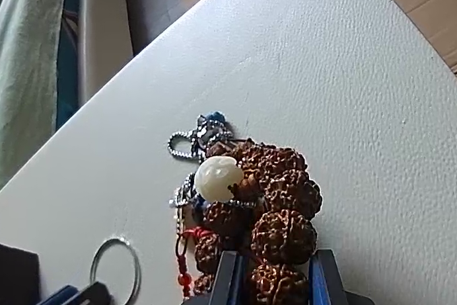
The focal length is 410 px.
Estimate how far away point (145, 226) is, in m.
0.244
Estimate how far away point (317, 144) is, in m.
0.198
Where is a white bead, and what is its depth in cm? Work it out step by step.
Pixel: (213, 178)
Endpoints: (206, 199), (228, 157)
Size in the image = sqrt((228 - 206)^2 + (199 - 157)^2) = 47 px
True size ≈ 1.7 cm
Distance from the camera = focal length * true size / size in the image = 410 * 1.7 / 47 = 14.8 cm
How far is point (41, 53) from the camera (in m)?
0.623
